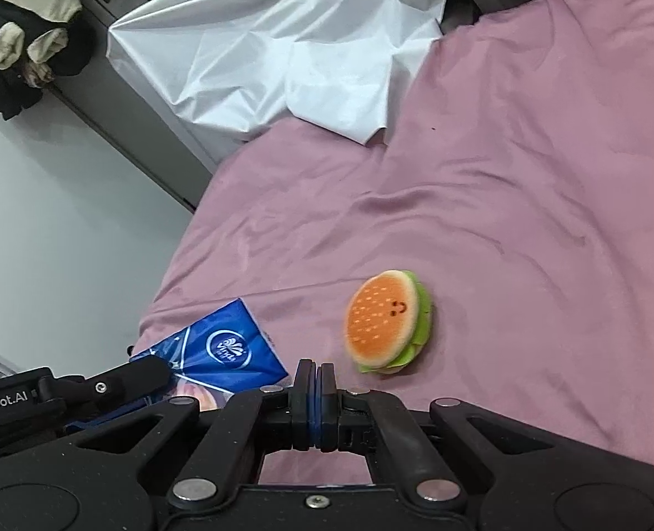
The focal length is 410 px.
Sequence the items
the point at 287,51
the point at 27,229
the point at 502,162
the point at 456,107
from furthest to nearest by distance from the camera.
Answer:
the point at 27,229 → the point at 287,51 → the point at 456,107 → the point at 502,162

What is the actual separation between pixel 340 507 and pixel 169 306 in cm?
50.6

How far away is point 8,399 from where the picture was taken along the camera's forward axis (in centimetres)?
11.9

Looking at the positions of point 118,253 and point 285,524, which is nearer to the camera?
point 285,524

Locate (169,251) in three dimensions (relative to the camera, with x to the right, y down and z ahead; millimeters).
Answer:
(-660, -58, 1654)

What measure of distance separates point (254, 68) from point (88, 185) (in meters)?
1.072

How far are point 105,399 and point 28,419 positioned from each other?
1.47 inches

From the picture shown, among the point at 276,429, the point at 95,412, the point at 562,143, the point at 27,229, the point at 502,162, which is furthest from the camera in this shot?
the point at 27,229

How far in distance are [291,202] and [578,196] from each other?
0.311 metres

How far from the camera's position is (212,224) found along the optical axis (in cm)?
57.9

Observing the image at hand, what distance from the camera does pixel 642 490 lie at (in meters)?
0.045

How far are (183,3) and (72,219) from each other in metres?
1.002

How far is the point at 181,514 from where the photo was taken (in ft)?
0.160

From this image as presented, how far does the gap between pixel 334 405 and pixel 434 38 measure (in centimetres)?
50.3

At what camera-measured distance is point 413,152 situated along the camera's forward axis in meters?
0.359

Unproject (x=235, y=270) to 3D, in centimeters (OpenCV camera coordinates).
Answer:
(-10.2, 0.5, 45.7)

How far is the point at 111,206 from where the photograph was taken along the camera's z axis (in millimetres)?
1476

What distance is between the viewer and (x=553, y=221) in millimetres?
222

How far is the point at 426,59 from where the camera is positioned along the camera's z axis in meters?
0.425

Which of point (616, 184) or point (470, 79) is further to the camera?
point (470, 79)

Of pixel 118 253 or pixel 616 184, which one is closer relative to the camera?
pixel 616 184

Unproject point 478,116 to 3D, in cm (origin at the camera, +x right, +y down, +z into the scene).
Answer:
(13.1, -12.9, 32.7)

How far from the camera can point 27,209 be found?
119.2 cm
